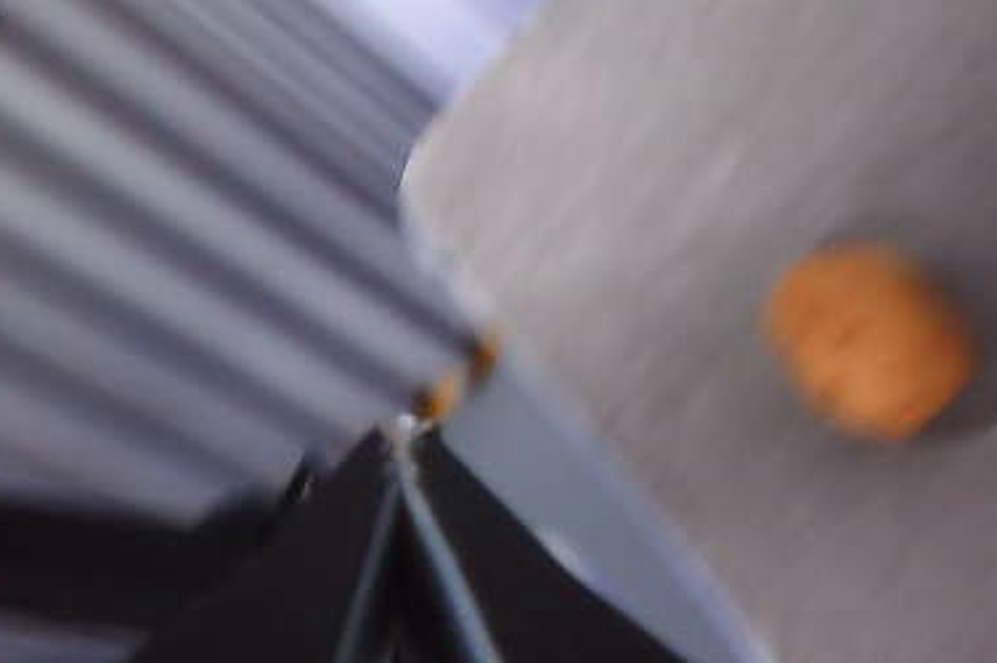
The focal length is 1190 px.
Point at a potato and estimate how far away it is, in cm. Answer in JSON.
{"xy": [868, 340], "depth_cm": 45.4}
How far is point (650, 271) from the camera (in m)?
0.628
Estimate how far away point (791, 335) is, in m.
0.478
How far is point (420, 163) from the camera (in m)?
0.848
